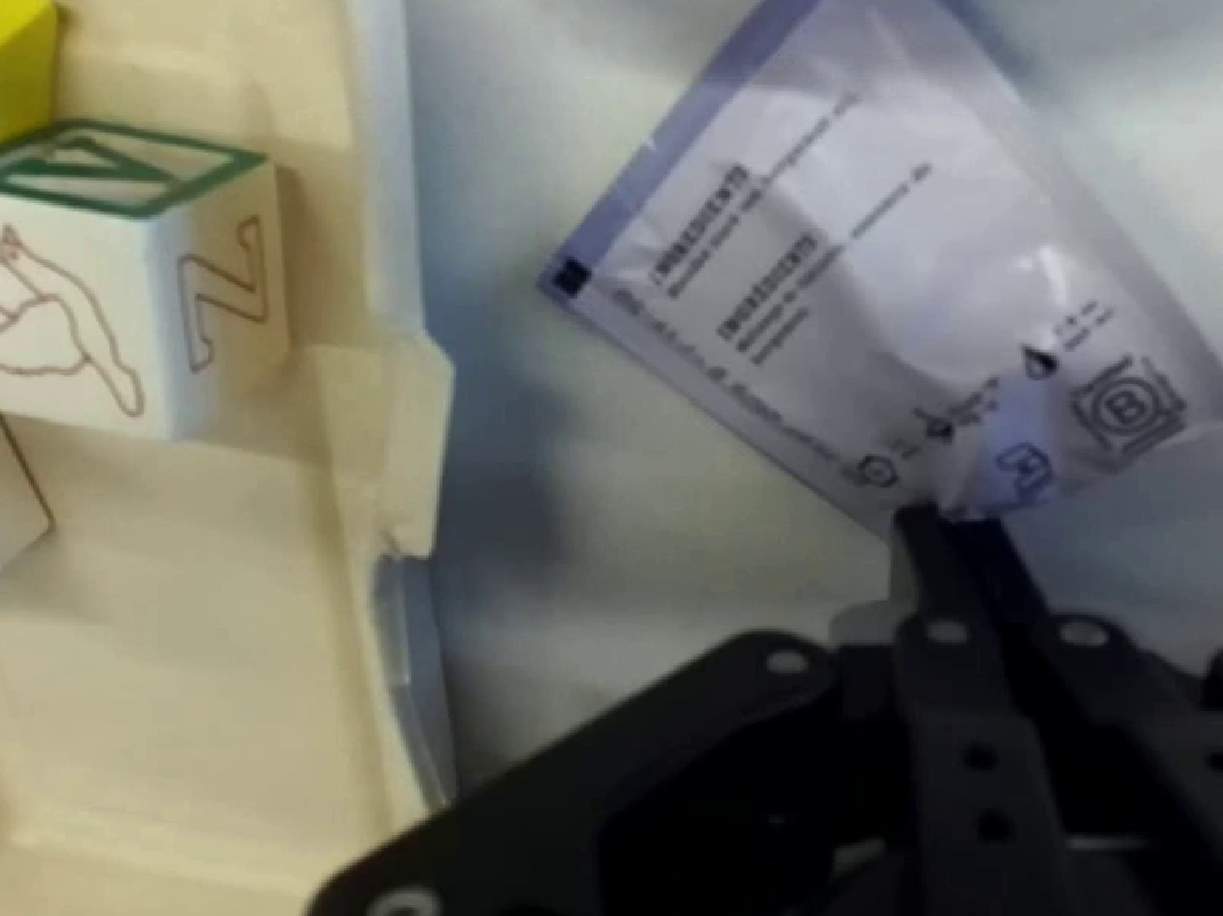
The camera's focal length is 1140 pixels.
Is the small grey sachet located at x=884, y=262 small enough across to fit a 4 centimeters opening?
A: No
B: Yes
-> A
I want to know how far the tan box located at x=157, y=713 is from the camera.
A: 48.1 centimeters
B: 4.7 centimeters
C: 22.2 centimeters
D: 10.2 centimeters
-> C
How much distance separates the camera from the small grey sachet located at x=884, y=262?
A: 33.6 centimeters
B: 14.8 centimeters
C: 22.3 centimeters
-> B
